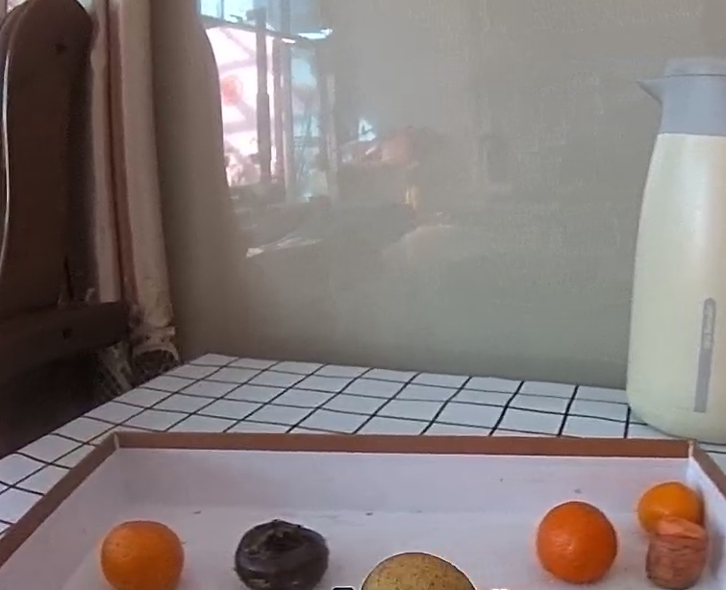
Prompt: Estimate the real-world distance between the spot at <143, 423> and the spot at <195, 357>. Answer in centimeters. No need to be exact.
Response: around 26 cm

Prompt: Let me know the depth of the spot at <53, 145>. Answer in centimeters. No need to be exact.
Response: around 69 cm

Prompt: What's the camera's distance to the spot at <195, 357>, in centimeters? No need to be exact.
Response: around 81 cm

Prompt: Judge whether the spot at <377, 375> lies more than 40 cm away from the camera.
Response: yep

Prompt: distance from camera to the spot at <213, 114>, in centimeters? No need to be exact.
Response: around 75 cm

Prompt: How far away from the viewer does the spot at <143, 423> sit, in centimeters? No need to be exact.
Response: around 55 cm

